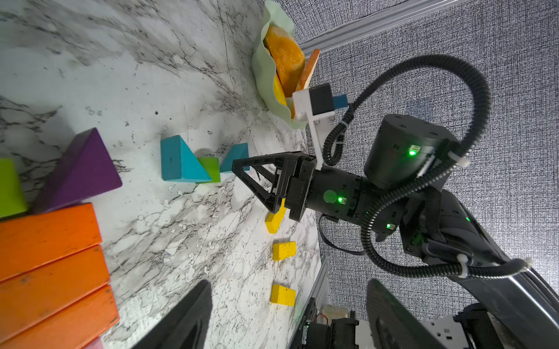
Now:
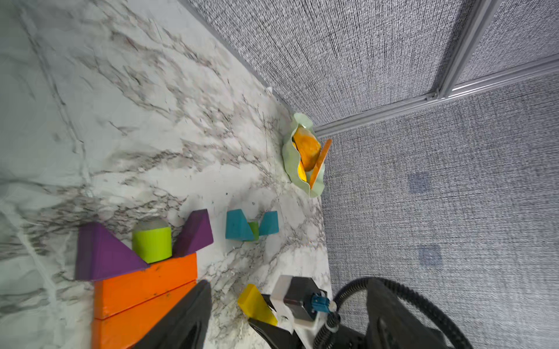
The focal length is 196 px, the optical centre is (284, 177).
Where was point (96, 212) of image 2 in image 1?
out of view
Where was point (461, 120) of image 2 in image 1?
[481, 26]
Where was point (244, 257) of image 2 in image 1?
[201, 204]
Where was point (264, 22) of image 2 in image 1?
out of view
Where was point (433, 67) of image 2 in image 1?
out of view
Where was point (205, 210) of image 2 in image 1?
[93, 131]
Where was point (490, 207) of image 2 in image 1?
[494, 136]
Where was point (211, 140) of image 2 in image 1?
[105, 11]
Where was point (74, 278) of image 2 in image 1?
out of view
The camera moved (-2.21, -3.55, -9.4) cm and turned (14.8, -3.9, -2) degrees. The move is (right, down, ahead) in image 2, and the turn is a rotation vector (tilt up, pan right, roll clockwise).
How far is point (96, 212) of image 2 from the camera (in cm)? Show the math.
Same point in image 1: out of view, so can't triangulate
Estimated depth ≈ 16.7 cm
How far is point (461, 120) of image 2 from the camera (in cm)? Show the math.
Same point in image 1: (481, 26)
Lens distortion: small, but non-square pixels can throw off triangulation
Estimated depth ≈ 63.8 cm
